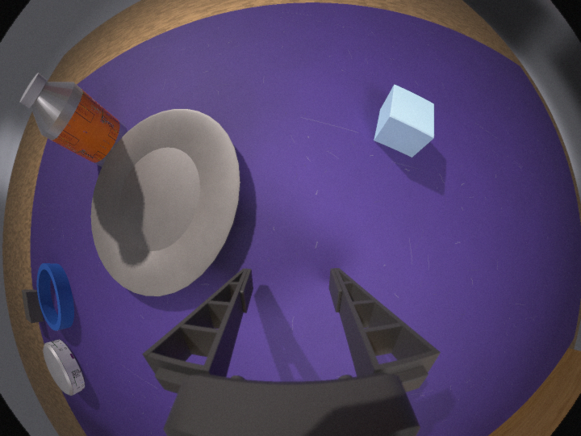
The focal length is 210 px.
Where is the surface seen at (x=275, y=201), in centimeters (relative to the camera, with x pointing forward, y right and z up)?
(16.5, -1.2, 1.3)

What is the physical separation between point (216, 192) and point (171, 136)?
8.2 cm

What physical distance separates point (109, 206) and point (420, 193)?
0.989 ft

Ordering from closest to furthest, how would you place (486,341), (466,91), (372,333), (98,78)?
(372,333), (486,341), (466,91), (98,78)

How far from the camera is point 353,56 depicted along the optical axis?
0.629ft

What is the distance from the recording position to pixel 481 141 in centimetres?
17.3

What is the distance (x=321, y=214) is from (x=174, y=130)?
156 millimetres

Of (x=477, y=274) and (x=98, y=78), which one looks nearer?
(x=477, y=274)

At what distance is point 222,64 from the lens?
19.3 centimetres

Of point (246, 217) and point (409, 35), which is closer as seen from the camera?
point (246, 217)

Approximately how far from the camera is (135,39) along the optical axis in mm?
1261

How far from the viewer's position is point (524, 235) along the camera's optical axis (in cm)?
15.2

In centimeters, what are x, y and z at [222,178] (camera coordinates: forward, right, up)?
(15.6, -5.3, 3.0)

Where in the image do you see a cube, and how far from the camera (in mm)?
[405,122], 132 mm

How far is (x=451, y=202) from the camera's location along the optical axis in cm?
16.2

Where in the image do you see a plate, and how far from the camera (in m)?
(165, 202), 0.163 m

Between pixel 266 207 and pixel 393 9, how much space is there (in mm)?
2689

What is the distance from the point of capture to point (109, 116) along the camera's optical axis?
14.9 centimetres

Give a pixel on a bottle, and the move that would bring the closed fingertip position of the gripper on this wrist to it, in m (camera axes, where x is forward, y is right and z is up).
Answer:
(85,124), offset (-0.027, -0.195, 0.132)

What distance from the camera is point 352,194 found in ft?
0.54
